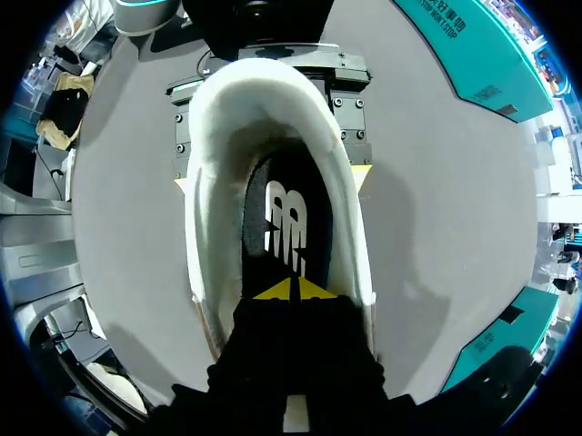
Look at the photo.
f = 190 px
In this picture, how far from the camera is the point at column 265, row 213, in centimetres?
around 11.6 centimetres
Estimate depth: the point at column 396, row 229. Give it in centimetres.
around 16.0 centimetres
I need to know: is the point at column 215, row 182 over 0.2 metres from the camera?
no
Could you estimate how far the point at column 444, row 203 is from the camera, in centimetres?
around 16.1 centimetres
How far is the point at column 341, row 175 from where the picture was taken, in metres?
around 0.066 metres
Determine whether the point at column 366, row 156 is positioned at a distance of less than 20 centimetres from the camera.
yes
